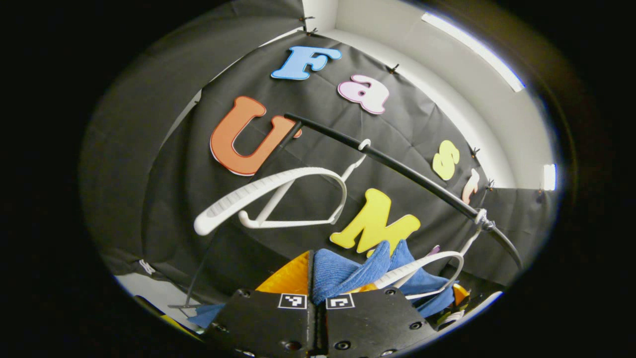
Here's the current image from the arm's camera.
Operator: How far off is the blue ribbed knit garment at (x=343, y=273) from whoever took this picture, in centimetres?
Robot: 9.0 cm
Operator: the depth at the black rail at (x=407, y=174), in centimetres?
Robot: 20.5 cm
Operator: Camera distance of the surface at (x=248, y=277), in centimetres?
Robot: 52.6 cm
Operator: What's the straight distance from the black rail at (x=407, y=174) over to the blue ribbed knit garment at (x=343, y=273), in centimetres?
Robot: 18.2 cm
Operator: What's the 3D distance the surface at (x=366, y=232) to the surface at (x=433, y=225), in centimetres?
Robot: 34.6 cm
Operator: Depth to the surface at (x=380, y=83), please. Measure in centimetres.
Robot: 56.4 cm
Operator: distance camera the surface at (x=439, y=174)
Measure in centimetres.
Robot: 56.1 cm
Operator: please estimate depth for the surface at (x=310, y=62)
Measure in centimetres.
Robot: 49.9 cm
